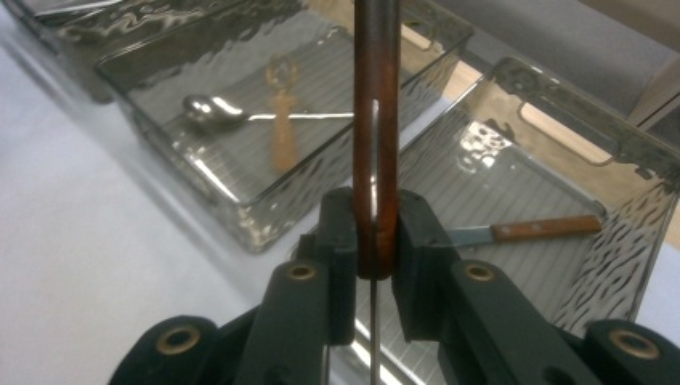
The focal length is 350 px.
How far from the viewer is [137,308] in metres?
0.223

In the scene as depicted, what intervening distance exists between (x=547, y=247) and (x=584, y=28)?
167.6 centimetres

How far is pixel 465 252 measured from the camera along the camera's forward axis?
0.895 ft

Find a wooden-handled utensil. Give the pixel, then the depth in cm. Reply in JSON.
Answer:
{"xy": [281, 137], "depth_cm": 29.7}

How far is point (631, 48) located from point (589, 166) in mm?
1695

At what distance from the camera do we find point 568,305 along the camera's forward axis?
24.9cm

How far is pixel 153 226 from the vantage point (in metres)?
0.252

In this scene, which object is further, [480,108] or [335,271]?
[480,108]

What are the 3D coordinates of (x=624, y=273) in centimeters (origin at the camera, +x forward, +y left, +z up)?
(21.6, -17.8, -5.0)

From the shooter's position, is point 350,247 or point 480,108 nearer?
point 350,247

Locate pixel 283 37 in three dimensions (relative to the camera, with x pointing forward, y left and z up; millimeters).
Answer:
(347, 56, 155)

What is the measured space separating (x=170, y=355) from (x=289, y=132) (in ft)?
0.858

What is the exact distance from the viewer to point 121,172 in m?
0.272

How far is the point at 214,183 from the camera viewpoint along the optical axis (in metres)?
0.198

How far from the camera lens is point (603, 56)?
1.527 meters

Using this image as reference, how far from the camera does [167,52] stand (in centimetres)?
25.9

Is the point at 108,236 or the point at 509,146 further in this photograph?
the point at 509,146

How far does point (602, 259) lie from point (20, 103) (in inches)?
19.00
